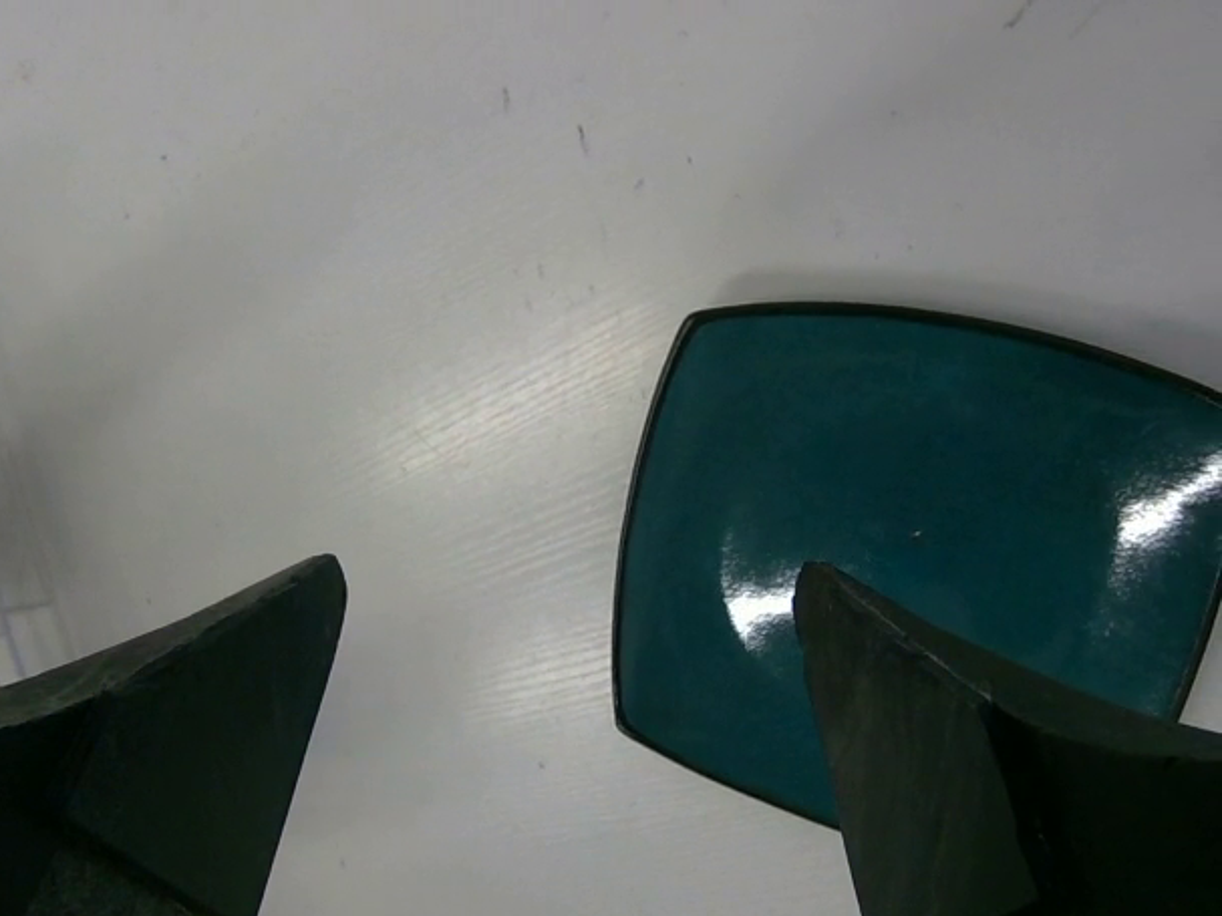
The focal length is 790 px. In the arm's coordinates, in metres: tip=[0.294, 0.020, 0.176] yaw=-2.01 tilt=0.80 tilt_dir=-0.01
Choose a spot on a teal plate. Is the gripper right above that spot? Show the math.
Teal plate: at (880, 504)
Where the gripper would land: (744, 468)
Gap right in the picture: about 0.044 m
Gap up in the picture: about -0.010 m
Picture right, in the arm's axes = (cos(yaw), sin(yaw)) = (cos(-2.01), sin(-2.01)) = (-0.425, -0.905)
Picture up, in the arm's axes = (-sin(yaw), cos(yaw)) = (0.905, -0.425)
Move = gap right * picture right + gap up * picture up = 0.044 * (-0.425, -0.905) + (-0.010) * (0.905, -0.425) = (-0.028, -0.036) m
New position = tip + move = (0.294, 0.020) + (-0.028, -0.036) = (0.266, -0.016) m
Length of the move = sqrt((-0.028)^2 + (-0.036)^2) = 0.046 m
Lined up (within 0.02 m)? 0.046 >= 0.02, so no
